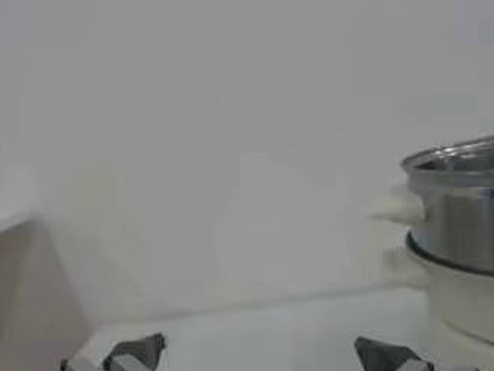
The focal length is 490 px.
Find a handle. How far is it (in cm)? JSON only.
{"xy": [399, 208], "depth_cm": 41.1}
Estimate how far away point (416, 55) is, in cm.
67.1
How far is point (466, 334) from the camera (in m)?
0.388
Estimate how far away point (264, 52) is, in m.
0.691
